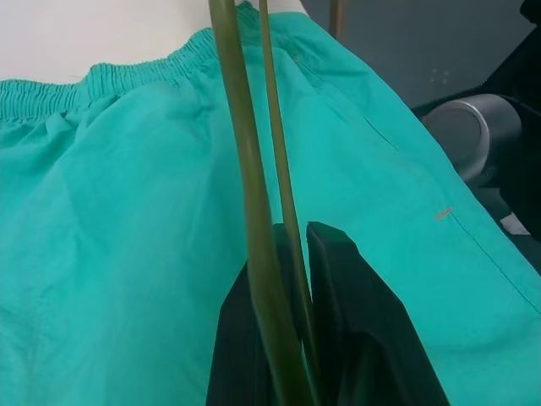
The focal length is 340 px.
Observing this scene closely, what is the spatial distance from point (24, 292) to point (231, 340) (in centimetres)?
15.2

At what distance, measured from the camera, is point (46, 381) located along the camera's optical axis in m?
0.145

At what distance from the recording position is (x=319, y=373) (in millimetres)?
71

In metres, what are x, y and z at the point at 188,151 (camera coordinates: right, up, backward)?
(-0.044, 0.028, -0.178)

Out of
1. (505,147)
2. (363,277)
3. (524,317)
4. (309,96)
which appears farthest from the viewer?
(505,147)

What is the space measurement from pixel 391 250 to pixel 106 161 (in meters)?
0.156

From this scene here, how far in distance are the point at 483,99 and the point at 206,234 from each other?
1.112 ft

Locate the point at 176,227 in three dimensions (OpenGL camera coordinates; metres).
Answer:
(-0.045, -0.011, -0.156)

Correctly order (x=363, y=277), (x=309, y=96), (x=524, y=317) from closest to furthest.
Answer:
1. (x=363, y=277)
2. (x=524, y=317)
3. (x=309, y=96)

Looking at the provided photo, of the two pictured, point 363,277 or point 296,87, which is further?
point 296,87

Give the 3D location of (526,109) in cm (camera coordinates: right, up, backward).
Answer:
(25.3, 9.4, -32.6)

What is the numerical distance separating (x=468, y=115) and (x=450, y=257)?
25.1 centimetres

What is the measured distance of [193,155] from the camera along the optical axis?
0.176 metres

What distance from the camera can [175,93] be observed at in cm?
20.5

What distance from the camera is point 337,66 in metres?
0.196

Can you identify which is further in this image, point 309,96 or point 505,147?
point 505,147

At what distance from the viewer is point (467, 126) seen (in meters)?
0.334

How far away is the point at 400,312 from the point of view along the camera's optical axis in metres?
0.064

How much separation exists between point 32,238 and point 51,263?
0.019 meters

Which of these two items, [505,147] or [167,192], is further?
[505,147]

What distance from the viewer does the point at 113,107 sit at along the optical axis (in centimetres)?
19.7

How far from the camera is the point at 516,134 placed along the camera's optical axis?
32.5 cm

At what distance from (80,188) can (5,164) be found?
0.171ft
